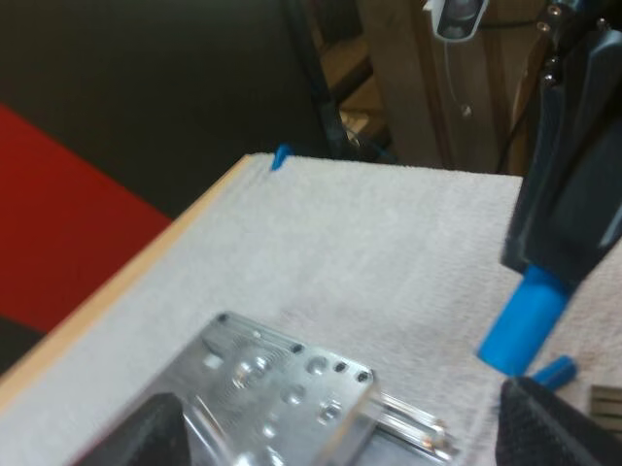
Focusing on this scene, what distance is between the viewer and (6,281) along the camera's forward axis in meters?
0.967

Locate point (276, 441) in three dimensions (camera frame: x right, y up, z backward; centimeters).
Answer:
(-3.4, -14.3, -43.1)

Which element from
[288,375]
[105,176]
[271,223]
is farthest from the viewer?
[105,176]

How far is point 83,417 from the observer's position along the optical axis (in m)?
0.583

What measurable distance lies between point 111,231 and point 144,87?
267 millimetres

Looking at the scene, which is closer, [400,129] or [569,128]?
[569,128]

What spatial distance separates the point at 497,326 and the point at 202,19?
38.76 inches

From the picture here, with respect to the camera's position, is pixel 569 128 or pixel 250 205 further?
pixel 250 205

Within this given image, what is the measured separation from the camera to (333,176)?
0.791 metres

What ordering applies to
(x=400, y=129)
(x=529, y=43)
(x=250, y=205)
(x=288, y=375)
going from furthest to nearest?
(x=400, y=129) > (x=529, y=43) > (x=250, y=205) > (x=288, y=375)

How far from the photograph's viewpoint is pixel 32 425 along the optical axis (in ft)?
1.950

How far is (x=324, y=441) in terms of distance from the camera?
1.375 feet

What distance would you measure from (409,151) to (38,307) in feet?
3.937

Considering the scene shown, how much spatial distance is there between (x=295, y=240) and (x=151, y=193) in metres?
0.527

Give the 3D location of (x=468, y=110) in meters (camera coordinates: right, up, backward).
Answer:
(0.388, 0.357, -1.583)

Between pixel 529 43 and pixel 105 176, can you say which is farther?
pixel 529 43

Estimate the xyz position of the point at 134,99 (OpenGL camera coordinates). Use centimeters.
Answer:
(-33.3, 25.5, -105.0)

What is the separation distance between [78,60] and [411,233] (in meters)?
0.646

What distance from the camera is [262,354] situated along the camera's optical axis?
19.65 inches

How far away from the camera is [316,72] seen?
1.113 metres

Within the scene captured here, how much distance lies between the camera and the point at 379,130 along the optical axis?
2108 mm

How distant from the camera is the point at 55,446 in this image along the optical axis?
0.565 meters

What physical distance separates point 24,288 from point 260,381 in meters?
0.684
